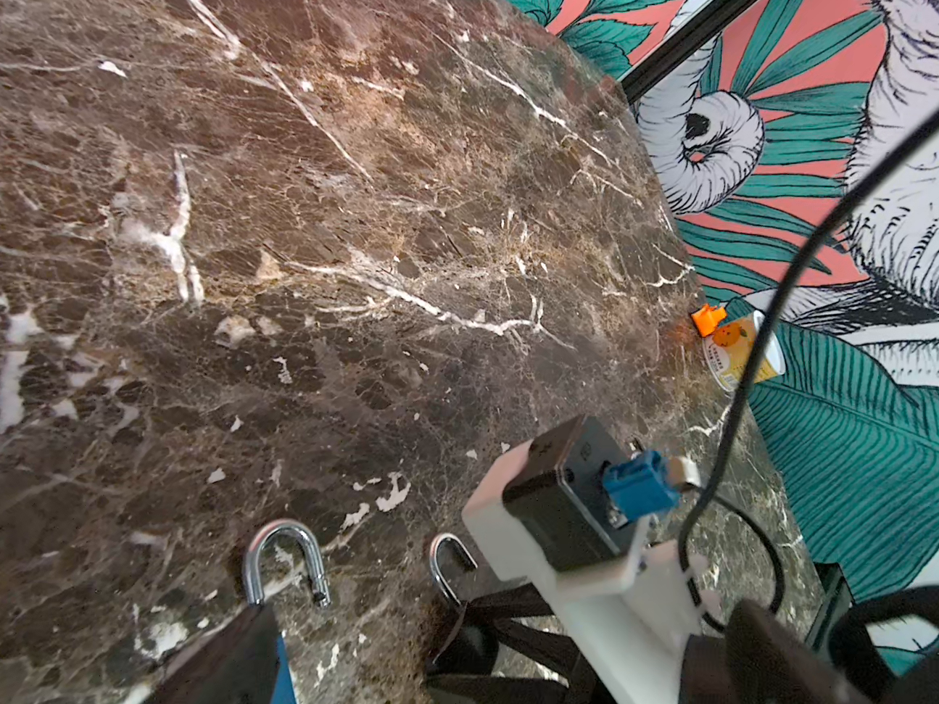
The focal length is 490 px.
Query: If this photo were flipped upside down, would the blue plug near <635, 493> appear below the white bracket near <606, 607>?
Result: yes
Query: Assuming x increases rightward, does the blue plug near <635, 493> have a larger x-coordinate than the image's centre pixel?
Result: yes
